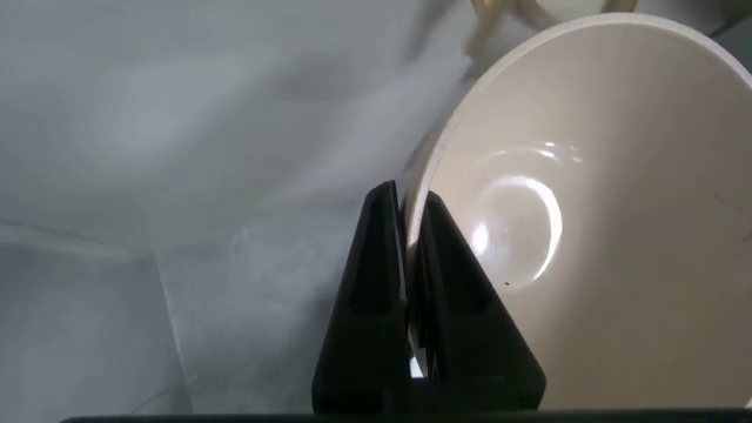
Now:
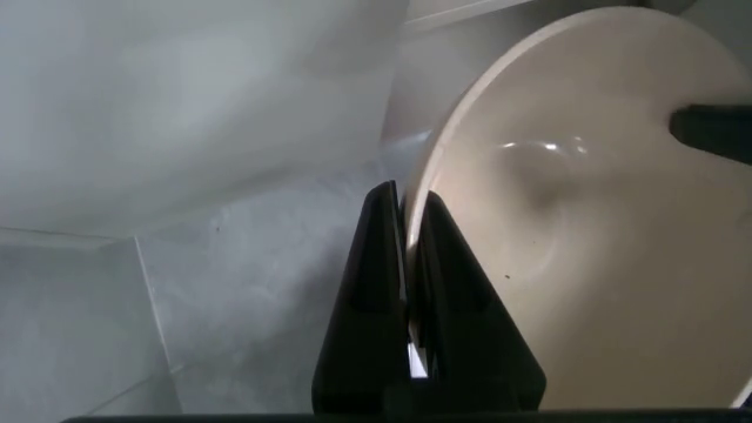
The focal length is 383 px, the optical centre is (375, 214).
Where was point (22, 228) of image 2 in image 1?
[89, 240]
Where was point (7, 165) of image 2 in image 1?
[125, 185]
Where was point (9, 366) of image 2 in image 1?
[72, 365]
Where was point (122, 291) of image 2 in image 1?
[148, 304]
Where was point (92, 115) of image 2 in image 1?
[210, 149]
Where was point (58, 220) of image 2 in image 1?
[120, 233]
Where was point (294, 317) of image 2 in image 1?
[305, 330]
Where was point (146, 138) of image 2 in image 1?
[234, 166]
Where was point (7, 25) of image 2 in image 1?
[207, 92]
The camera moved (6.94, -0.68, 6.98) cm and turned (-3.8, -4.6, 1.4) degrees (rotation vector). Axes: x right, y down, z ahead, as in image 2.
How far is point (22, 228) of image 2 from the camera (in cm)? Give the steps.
Same point in image 1: (89, 240)
Lens distortion: small
With the camera's turn undone = (89, 240) rotated by (3.8, 4.6, -1.4) degrees = (135, 220)
Shift in x = 135 - 22 = 113 px
Pixels from centre = 135 - 375 = -240 px
Depth = (focal length × move right - pixels from centre × move ahead) / shift = (383 × 6.94 - (-240) × 6.98) / 113 = (2658.02 - (-1675.2)) / 113 = 4333.22 / 113 = 38.3 cm
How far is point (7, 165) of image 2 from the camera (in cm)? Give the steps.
Same point in image 1: (125, 185)
Lens distortion: small
With the camera's turn undone = (125, 185) rotated by (3.8, 4.6, -1.4) degrees = (164, 167)
Shift in x = 164 - 7 = 157 px
Pixels from centre = 164 - 375 = -211 px
Depth = (focal length × move right - pixels from centre × move ahead) / shift = (383 × 6.94 - (-211) × 6.98) / 157 = (2658.02 - (-1472.78)) / 157 = 4130.8 / 157 = 26.3 cm
